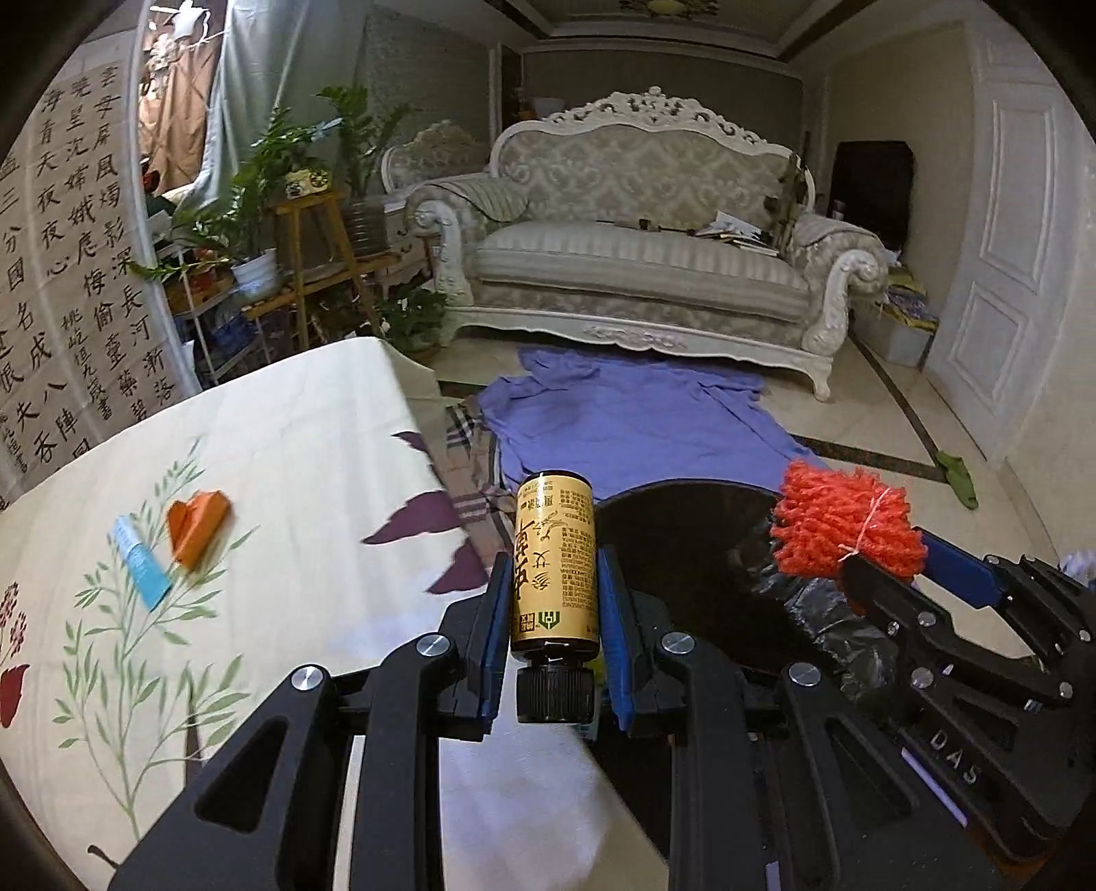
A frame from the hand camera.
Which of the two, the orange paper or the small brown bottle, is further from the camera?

the orange paper

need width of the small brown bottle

21 millimeters

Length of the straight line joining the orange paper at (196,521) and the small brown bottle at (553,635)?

212 millimeters

